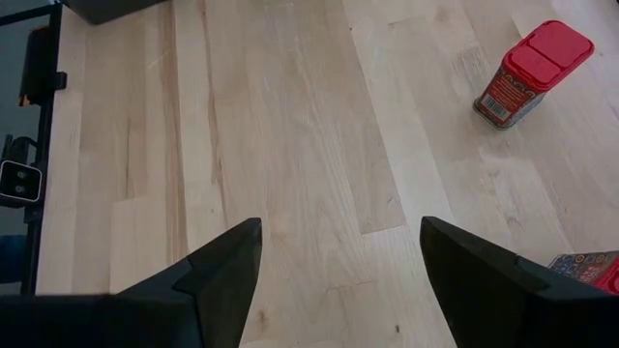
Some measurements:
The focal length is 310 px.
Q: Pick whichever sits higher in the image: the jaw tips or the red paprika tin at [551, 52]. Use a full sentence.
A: In the image, the red paprika tin at [551, 52] appears higher than the jaw tips.
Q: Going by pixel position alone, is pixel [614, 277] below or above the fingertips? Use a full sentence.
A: Pixel [614, 277] appears below the fingertips in the photo.
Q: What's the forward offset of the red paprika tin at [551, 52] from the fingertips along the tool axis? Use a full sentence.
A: Projected onto the approach axis, the distance from the fingertips to the red paprika tin at [551, 52] comes to 18.7 cm.
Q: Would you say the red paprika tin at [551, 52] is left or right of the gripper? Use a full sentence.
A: Relative to the gripper, the red paprika tin at [551, 52] is on the right.
